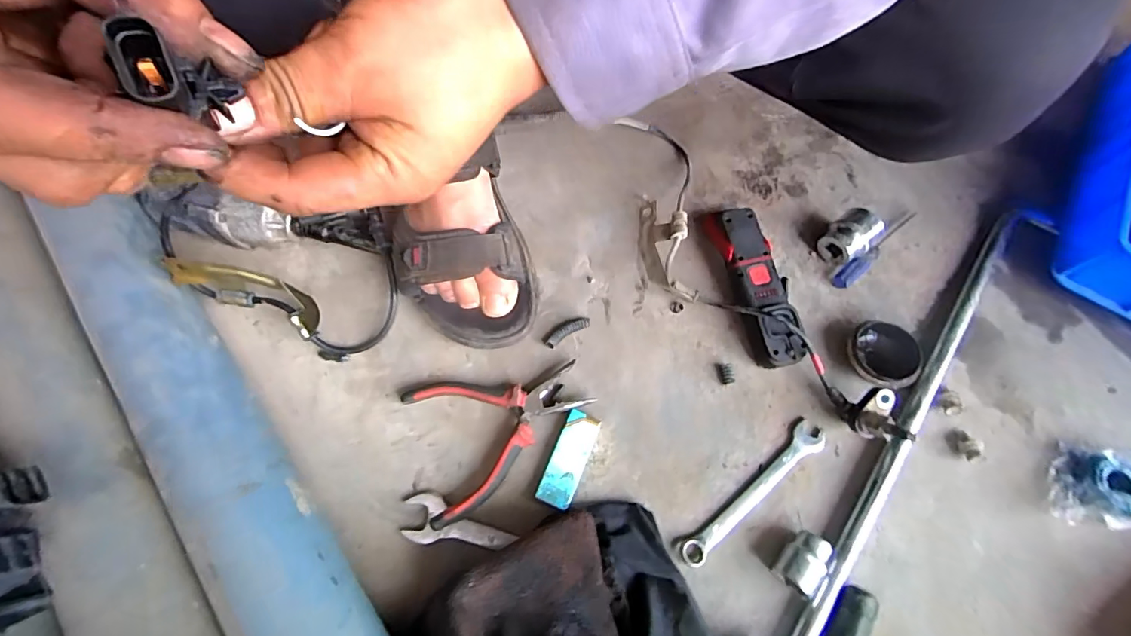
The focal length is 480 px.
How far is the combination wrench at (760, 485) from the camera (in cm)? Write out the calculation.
Edges: (680, 561), (818, 426)
Actual size across the view ≈ 15.3 cm
Size in the image = √((818 - 680)² + (561 - 426)²) = 193 px
Distance = focal length · actual size / size in the image = 480 · 15.3 / 193 = 38.1 cm
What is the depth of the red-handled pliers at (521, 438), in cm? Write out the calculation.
Edges: (400, 400), (576, 360)
Actual size across the view ≈ 14.5 cm
Size in the image = √((576 - 400)² + (400 - 360)²) = 180 px
Distance = focal length · actual size / size in the image = 480 · 14.5 / 180 = 38.7 cm
